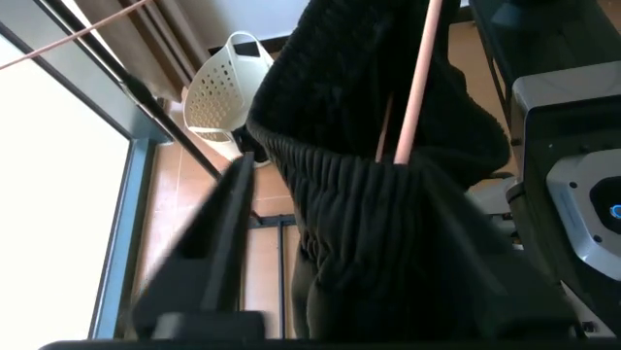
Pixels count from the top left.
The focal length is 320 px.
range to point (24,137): 108 centimeters
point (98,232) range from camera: 132 centimeters
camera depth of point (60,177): 119 centimeters
